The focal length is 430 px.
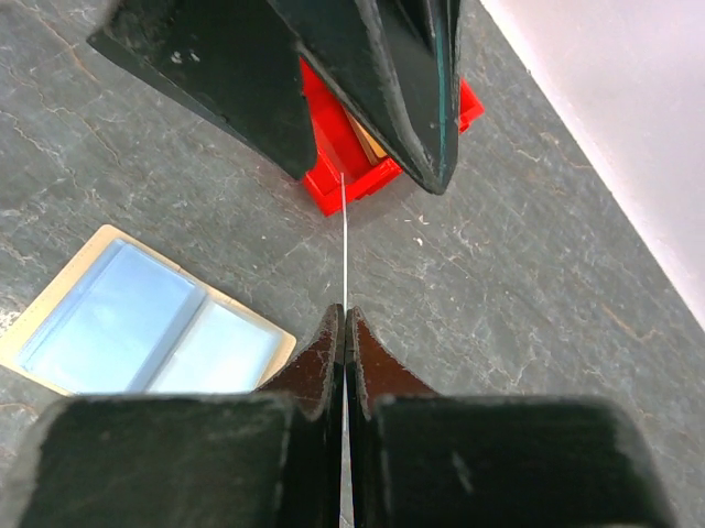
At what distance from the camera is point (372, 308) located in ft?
1.231

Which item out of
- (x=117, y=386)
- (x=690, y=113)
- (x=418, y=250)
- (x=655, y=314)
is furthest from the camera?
(x=655, y=314)

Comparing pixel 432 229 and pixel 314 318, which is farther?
pixel 432 229

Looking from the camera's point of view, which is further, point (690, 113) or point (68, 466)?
point (690, 113)

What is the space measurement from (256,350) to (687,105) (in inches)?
23.42

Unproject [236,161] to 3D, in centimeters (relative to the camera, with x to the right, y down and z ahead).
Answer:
(-9.4, -8.6, 35.5)

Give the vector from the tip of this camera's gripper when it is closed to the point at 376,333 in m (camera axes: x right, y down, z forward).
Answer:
(0.024, 0.041, 0.220)

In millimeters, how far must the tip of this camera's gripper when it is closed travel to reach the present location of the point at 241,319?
179

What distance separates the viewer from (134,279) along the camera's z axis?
0.939 ft

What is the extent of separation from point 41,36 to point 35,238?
155mm

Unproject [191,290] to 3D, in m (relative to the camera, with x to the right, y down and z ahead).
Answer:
(-0.111, 0.018, 0.301)

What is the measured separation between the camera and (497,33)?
59.3 centimetres

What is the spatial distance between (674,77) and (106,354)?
0.673 m

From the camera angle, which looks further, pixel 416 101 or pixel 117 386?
pixel 117 386

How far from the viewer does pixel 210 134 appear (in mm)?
351

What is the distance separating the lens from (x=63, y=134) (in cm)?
29.9

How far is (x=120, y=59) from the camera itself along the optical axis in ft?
0.403

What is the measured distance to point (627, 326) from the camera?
1.774 feet

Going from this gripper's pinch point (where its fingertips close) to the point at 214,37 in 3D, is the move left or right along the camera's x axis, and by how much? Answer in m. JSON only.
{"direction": "left", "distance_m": 0.040}

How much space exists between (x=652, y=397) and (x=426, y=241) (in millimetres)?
363

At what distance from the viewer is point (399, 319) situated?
1.262ft

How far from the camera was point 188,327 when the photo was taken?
294 millimetres

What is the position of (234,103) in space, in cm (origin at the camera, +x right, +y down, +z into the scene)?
(-3.8, -5.3, 14.1)

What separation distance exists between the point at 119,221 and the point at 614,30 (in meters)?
0.612

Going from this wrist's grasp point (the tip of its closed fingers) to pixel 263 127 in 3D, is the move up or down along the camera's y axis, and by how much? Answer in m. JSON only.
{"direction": "up", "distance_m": 0.066}

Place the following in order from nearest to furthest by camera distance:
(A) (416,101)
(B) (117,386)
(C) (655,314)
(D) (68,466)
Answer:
(D) (68,466), (A) (416,101), (B) (117,386), (C) (655,314)

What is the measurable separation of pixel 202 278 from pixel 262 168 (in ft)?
0.358
